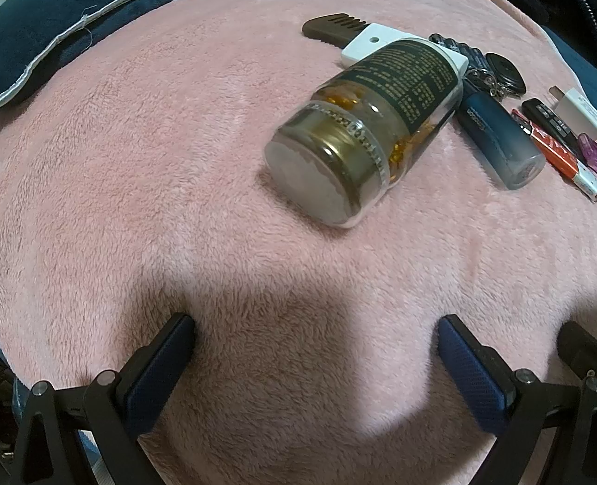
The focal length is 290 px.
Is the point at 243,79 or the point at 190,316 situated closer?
the point at 190,316

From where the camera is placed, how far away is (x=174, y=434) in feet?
0.26

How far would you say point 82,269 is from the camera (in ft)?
0.32

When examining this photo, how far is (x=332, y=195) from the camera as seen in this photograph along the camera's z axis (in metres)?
0.08

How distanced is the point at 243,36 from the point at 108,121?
110 millimetres

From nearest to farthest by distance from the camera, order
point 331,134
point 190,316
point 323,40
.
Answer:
point 331,134
point 190,316
point 323,40

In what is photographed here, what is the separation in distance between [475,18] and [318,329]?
1.265 ft

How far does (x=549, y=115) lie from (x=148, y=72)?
0.28m

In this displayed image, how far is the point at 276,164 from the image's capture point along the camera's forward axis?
0.09 m

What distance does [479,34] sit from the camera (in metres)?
0.19

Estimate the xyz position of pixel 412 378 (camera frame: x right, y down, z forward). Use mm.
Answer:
(38, 47, 84)

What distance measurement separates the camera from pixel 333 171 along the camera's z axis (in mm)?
71

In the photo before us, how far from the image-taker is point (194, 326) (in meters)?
0.09

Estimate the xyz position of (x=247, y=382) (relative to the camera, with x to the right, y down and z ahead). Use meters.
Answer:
(-0.017, 0.046, 0.086)

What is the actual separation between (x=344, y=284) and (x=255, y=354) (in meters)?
0.04

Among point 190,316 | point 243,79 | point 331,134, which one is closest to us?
point 331,134

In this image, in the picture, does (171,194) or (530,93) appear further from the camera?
(530,93)

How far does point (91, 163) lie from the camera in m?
0.12

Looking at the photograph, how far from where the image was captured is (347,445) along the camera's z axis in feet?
0.25

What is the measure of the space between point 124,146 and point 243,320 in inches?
4.08

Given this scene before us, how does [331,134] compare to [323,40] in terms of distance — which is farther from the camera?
[323,40]

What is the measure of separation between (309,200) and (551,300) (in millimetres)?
117

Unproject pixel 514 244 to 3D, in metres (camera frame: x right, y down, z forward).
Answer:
(0.096, 0.001, 0.100)
